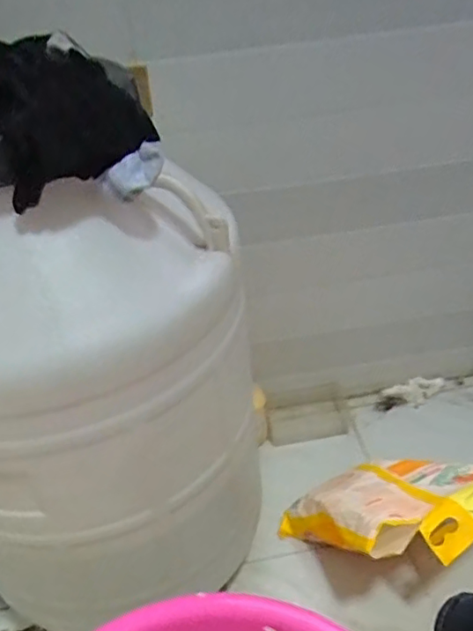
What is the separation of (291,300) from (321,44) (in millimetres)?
422

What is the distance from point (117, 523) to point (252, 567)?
36.8cm

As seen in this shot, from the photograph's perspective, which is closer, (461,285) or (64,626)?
(64,626)

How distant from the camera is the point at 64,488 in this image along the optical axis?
23.18 inches

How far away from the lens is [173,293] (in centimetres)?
57.0

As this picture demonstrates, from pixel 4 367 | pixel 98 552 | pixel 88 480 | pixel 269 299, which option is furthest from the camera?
pixel 269 299

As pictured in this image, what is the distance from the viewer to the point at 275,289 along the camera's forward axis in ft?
3.447

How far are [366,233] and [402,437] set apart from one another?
1.368 feet

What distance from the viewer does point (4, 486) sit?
1.904 feet

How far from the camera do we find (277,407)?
3.785 ft

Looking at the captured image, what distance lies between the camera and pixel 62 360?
1.707 ft

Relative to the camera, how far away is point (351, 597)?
875 millimetres

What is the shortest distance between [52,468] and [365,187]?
692 millimetres

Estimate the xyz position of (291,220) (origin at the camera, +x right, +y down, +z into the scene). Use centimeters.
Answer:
(8.9, -15.2, 96.0)

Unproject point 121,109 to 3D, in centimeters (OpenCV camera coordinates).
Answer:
(-9.9, -17.6, 51.4)

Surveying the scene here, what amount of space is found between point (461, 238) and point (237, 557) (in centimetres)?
66.4

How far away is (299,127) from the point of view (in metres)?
1.038

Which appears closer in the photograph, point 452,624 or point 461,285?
point 452,624

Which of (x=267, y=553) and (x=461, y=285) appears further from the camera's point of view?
(x=461, y=285)

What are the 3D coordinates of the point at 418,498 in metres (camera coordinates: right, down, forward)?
(0.253, 0.254, 0.802)

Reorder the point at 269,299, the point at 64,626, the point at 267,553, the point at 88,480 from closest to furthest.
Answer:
the point at 88,480 < the point at 64,626 < the point at 267,553 < the point at 269,299

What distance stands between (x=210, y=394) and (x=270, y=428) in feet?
1.718

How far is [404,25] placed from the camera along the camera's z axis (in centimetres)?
80.9
